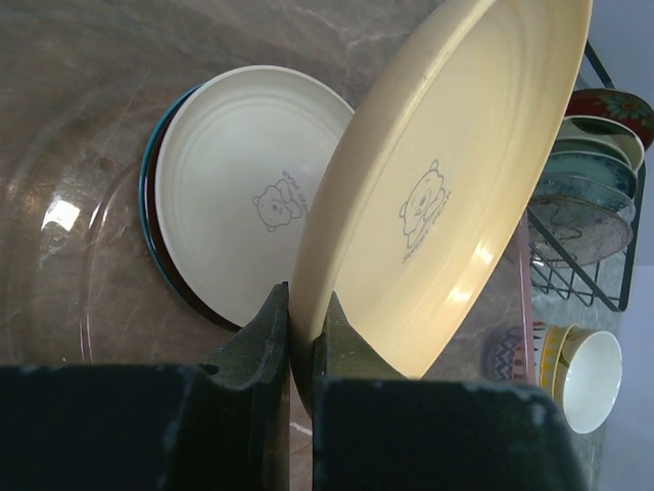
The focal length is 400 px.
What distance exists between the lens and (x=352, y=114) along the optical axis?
33.4 cm

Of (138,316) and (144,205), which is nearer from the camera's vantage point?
(144,205)

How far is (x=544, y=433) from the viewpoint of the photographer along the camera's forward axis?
1.24 inches

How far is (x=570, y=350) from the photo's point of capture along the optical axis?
42.4 cm

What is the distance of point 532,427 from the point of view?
0.03m

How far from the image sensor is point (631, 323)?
2.681 ft

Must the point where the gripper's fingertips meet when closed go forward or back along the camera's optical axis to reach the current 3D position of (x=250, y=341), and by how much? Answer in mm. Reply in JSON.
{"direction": "back", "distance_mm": 57}

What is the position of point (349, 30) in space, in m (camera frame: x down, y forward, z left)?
(-0.223, 0.406, -0.025)

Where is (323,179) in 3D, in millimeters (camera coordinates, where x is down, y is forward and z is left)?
(-17, 99, 1)

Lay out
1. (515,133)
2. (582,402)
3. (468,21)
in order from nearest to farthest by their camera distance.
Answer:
(468,21), (515,133), (582,402)

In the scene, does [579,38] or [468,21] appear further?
[579,38]

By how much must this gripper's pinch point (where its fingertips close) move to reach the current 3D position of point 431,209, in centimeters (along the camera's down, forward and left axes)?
(-3.7, 4.5, -5.7)

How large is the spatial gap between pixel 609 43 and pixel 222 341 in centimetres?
55.2

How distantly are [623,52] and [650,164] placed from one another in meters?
0.21

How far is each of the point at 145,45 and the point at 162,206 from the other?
133mm

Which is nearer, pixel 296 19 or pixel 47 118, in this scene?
pixel 47 118

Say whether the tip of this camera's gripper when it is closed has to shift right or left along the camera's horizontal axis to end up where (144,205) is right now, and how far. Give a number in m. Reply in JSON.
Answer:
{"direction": "left", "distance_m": 0.111}

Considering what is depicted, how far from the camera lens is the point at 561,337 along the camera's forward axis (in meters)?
0.44

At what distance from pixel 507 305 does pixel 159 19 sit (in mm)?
524

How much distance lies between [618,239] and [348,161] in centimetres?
51.2

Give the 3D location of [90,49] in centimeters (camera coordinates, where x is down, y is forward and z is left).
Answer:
(-13.4, 26.8, 15.9)

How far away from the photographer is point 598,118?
46.5cm

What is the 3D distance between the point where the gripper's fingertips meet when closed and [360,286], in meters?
0.03

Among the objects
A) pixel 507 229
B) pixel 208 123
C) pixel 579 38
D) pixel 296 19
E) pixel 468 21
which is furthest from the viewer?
pixel 296 19

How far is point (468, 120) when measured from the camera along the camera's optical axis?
180mm

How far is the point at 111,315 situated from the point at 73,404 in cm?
26.9

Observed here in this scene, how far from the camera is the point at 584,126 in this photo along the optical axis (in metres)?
0.47
